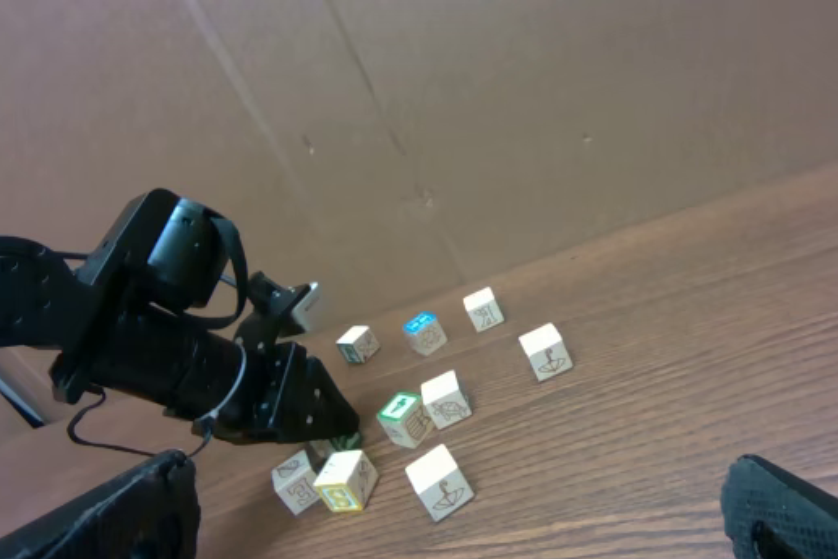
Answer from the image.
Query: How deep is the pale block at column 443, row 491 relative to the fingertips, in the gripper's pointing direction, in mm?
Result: Around 177 millimeters
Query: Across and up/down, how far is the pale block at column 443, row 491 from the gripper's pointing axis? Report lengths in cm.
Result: Left by 2.0 centimeters; down by 18.3 centimeters
